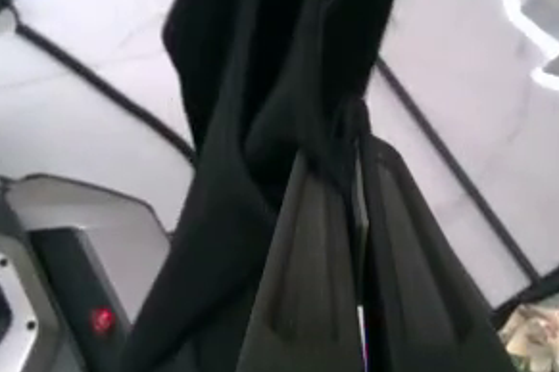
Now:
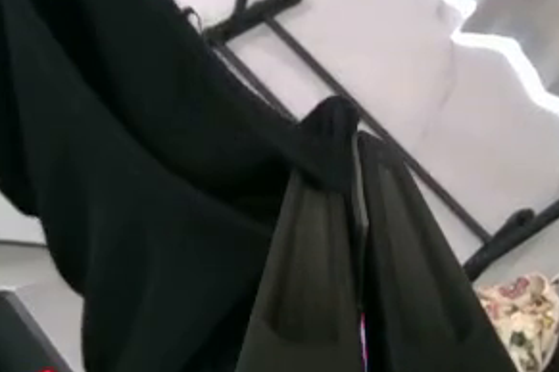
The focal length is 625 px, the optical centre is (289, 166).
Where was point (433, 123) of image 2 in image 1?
[500, 156]
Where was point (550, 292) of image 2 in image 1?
out of view
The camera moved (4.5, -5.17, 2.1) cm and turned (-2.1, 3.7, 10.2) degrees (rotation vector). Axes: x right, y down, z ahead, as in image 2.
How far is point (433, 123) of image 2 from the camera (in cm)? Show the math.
In image 1: (500, 156)
Lens distortion: small
Corrected for the turn = (500, 156) rotated by (2.1, -3.7, -10.2) degrees = (450, 101)
Parallax in y = 101 − 123 = -22 px
Pixels from centre = 101 − 166 = -65 px
Depth = (focal length × move down − pixels from centre × move ahead) ÷ parallax = (625 × (-5.17) − (-65) × 2.1) ÷ (-22) = (-3231.25 − (-136.5)) ÷ (-22) = -3094.75 ÷ (-22) = 140.7 cm
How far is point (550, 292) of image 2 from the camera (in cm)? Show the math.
In image 1: out of view, so can't triangulate
Depth ≈ 64.4 cm
